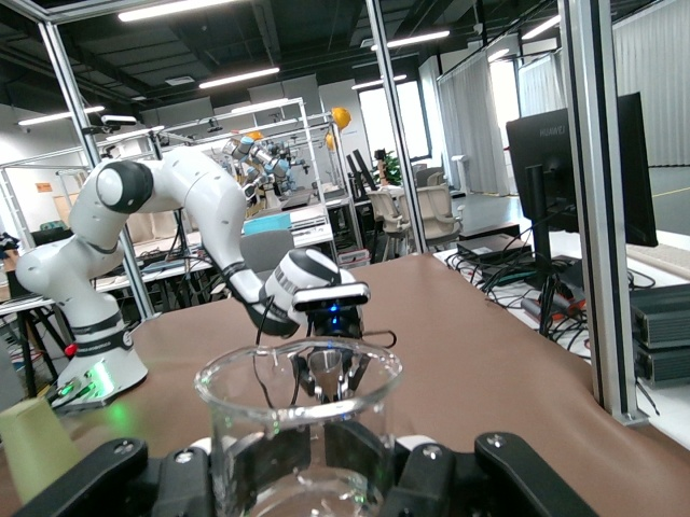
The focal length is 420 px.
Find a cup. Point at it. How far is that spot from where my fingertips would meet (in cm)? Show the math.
Where the fingertips would meet: at (319, 411), depth ≈ 16.4 cm
Cup: at (303, 442), depth ≈ 9.9 cm
Forward = object depth − fingertip depth = 9.9 − 16.4 = -6.5 cm
Right of the fingertips ≈ 0.0 cm
Down from the fingertips ≈ -1.6 cm
Distance = √(forward² + right² + down²) = √((-6.5)² + 0.0² + (-1.6)²) = 6.7 cm
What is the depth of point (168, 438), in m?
0.790
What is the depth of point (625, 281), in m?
0.546
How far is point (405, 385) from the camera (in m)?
0.795
